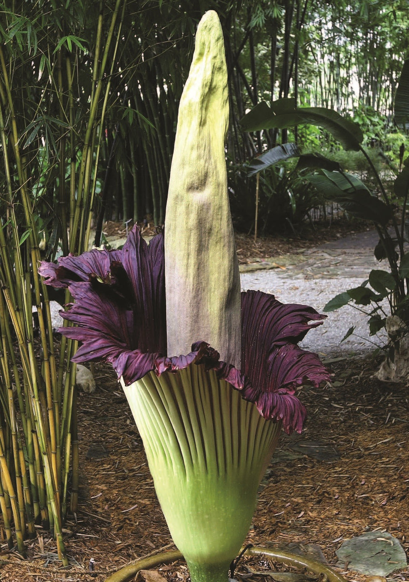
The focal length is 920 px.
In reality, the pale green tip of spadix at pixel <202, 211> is 0.2 m wide.
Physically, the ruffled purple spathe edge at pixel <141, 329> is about 0.9 m in length.
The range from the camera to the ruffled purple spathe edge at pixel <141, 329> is 2.9 m.
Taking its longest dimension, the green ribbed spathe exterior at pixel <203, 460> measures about 0.6 m.
